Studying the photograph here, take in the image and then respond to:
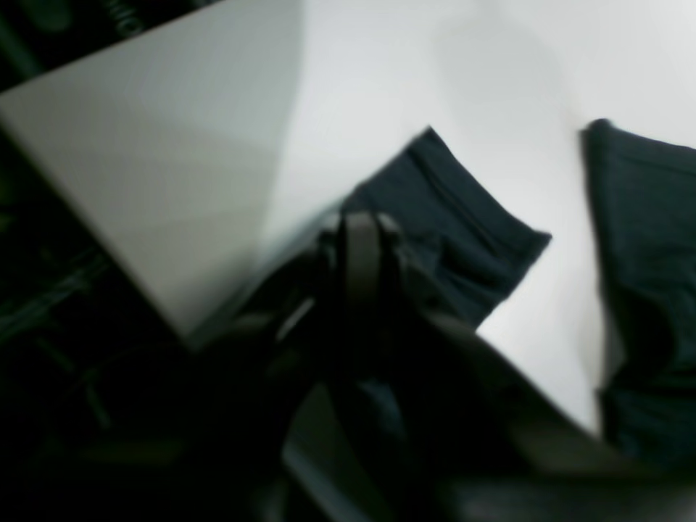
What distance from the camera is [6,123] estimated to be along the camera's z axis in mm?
193

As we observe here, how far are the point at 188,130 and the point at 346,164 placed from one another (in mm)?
87

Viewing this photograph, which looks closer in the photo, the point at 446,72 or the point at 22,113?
the point at 22,113

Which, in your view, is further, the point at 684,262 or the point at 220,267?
the point at 684,262

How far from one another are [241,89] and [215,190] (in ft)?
0.221

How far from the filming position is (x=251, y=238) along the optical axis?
200 millimetres

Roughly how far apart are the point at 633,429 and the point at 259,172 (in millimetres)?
238

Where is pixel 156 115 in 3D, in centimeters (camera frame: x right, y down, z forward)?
(-10.2, -7.8, 21.2)

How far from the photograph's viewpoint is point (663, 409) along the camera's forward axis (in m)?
0.208

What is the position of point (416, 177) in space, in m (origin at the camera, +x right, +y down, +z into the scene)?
(0.038, -0.047, 0.222)

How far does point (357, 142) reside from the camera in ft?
0.762

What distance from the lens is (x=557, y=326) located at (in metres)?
0.217

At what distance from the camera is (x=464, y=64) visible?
10.70 inches

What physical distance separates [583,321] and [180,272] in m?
0.218

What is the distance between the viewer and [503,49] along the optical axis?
28.5 centimetres

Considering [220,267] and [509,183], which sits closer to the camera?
[220,267]

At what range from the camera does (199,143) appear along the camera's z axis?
0.211 m

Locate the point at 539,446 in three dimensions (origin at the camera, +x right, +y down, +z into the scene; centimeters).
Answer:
(2.6, 2.5, 5.2)

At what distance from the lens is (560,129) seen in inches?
10.63

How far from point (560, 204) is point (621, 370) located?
10.3cm

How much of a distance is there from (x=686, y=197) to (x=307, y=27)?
0.283 m
